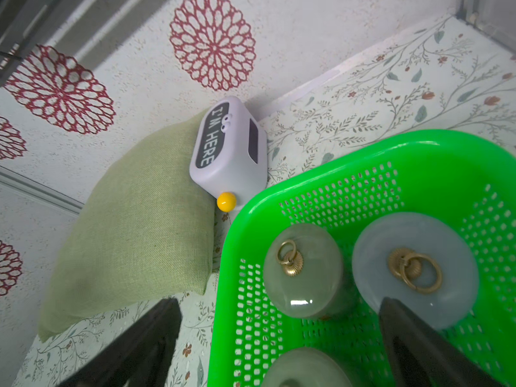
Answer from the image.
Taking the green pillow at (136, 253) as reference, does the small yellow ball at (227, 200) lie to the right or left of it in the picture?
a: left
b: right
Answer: b
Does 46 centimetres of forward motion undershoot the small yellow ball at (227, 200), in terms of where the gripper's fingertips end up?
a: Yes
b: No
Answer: b
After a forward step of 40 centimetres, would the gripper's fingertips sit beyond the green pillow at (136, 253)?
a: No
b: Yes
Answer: b
